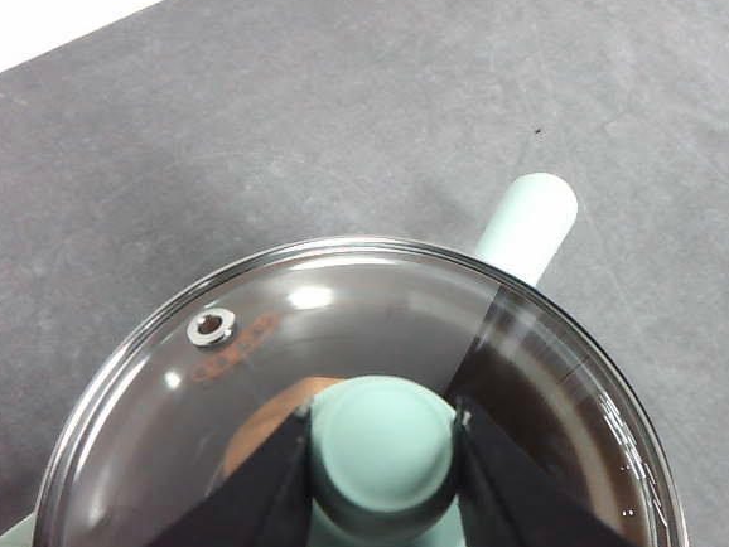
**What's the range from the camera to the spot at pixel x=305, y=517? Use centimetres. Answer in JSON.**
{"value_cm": 10.8}

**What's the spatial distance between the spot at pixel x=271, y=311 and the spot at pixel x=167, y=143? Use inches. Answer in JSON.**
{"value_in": 10.1}

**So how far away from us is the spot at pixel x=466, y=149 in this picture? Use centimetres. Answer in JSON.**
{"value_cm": 40.6}

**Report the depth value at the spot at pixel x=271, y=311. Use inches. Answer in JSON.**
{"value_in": 7.3}

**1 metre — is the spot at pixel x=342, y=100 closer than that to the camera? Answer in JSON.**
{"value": true}

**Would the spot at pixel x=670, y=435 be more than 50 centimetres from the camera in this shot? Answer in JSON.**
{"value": false}

